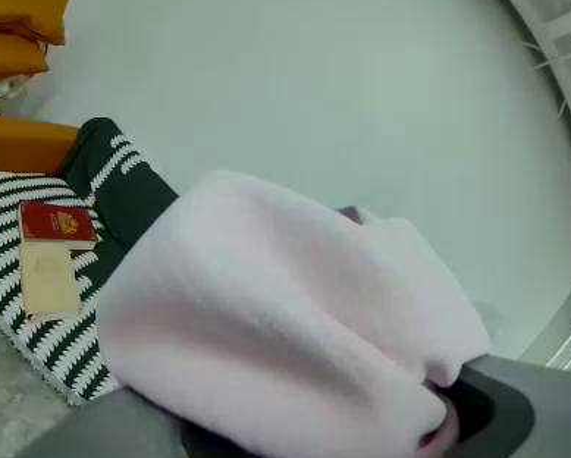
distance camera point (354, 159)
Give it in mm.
890mm

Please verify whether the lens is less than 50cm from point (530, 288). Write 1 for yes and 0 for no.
0

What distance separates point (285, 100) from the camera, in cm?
85.7cm

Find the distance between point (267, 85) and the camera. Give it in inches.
33.4in

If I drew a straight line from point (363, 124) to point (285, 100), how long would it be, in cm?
33.6cm

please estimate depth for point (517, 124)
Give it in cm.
74.6cm

